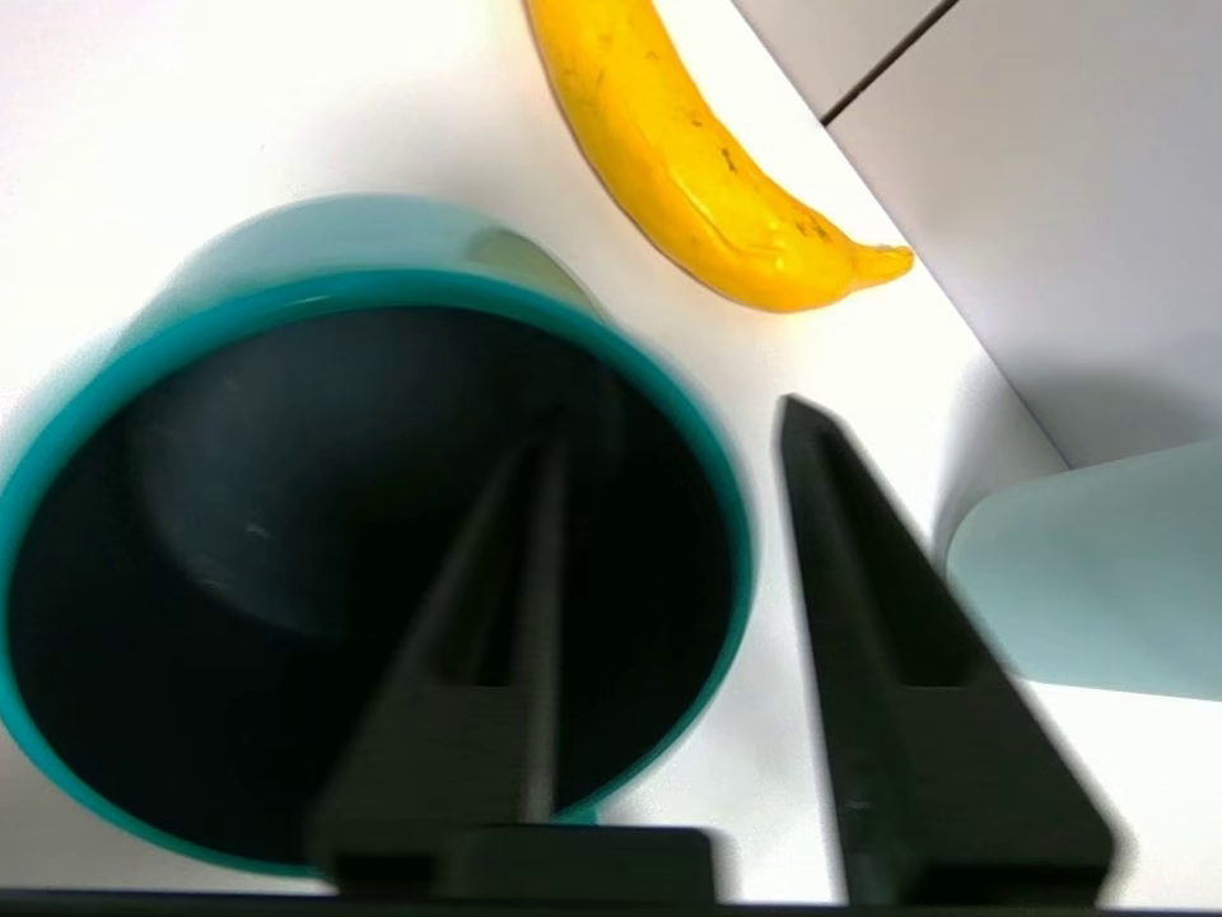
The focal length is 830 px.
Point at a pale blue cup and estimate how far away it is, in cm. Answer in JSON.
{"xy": [1178, 575], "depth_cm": 20.8}
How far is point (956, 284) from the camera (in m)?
0.319
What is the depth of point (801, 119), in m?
0.316
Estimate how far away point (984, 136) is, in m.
0.271
